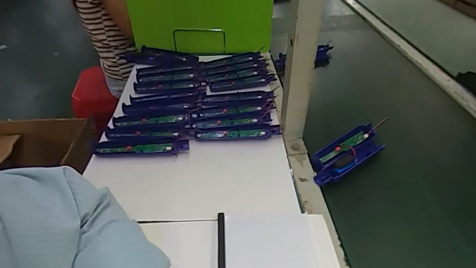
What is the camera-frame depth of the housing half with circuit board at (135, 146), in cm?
57.3
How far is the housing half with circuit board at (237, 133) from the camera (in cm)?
60.8
